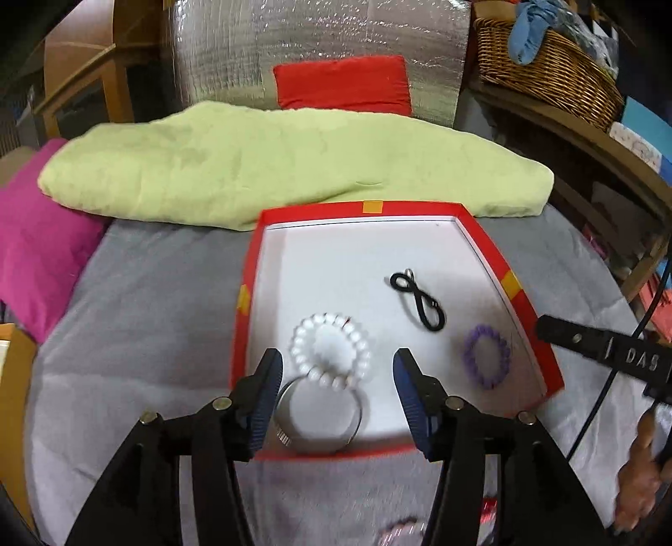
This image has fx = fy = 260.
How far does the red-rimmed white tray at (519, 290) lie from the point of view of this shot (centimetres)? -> 21.5
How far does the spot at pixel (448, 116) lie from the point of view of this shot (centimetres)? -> 70.5
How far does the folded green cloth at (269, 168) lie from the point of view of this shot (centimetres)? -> 28.9
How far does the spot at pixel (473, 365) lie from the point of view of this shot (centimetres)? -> 18.7
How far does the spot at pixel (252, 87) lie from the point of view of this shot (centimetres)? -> 62.0
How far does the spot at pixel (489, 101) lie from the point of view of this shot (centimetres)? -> 58.2
